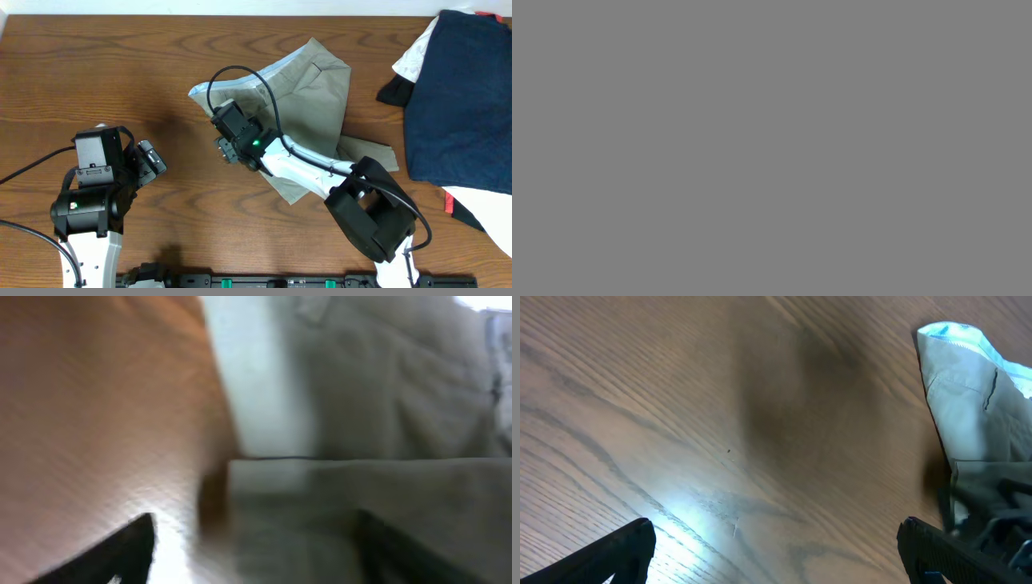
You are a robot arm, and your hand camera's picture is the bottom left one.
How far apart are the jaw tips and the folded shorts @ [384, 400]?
Roughly 0.102 metres.
